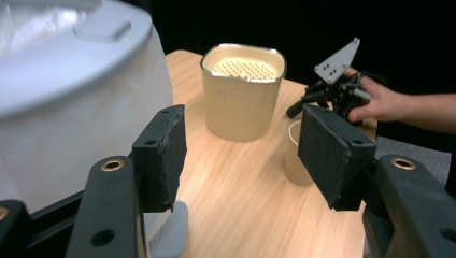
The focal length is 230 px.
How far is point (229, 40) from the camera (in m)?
1.327
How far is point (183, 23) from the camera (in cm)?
147.1
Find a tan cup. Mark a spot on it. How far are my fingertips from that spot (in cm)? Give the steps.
Where the fingertips would meet: pixel (238, 119), depth: about 10.8 cm
Tan cup: pixel (242, 68), depth: about 43.8 cm
Forward = object depth - fingertip depth = 43.8 - 10.8 = 33.0 cm
Right of the fingertips: about 2.2 cm
Down from the fingertips: about -11.0 cm
Total distance = sqrt(forward^2 + right^2 + down^2) = sqrt(33.0^2 + 2.2^2 + (-11.0)^2) = 34.9 cm
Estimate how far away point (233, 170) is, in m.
0.380
